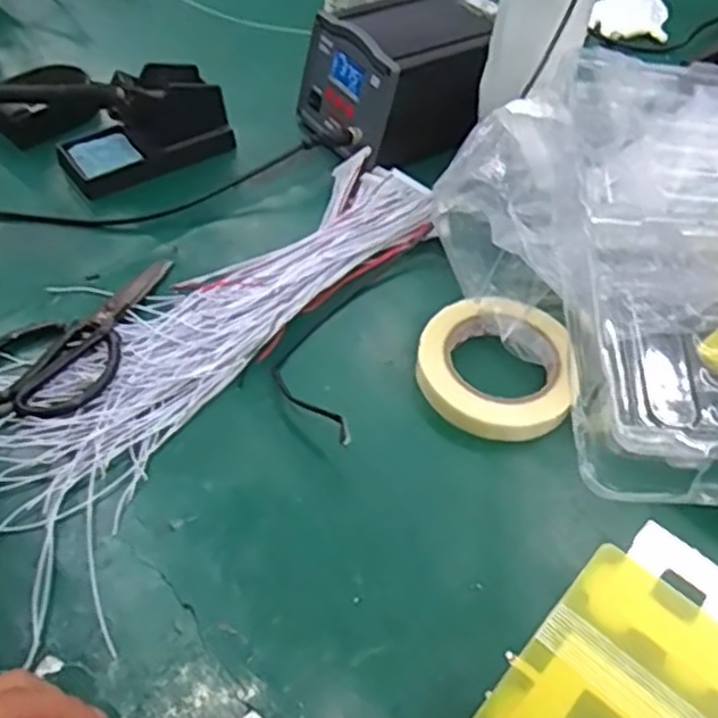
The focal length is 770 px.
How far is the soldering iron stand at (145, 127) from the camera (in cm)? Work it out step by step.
Edges: (57, 157), (223, 96)
Physical span ≈ 16.3 cm
Span in the image = √((223 - 57)² + (157 - 96)²) = 177 px
Distance from the camera = focal length × physical span / span in the image = 770 × 16.3 / 177 = 70.9 cm
